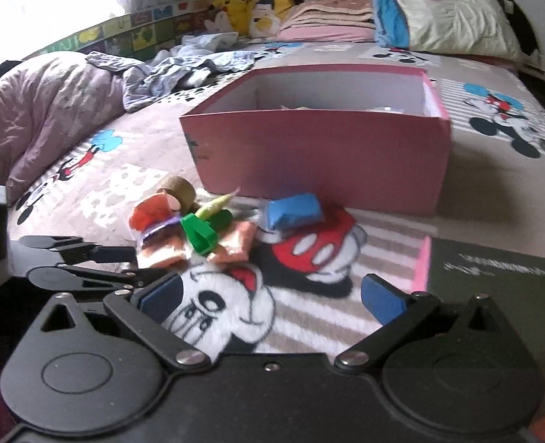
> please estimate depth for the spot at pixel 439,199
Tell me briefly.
The camera is 265mm from the spot at pixel 439,199.
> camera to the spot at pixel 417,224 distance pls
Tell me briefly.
I'd estimate 247mm.
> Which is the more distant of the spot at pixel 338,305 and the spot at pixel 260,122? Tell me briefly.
My answer is the spot at pixel 260,122.
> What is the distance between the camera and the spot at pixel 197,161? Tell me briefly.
317mm from the camera.
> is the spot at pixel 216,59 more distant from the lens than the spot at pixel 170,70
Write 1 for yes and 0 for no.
1
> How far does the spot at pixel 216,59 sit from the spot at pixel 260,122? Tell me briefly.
It comes to 934mm.
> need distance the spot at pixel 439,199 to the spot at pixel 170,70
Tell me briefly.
roughly 897mm
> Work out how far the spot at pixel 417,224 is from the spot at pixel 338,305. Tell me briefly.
~119mm
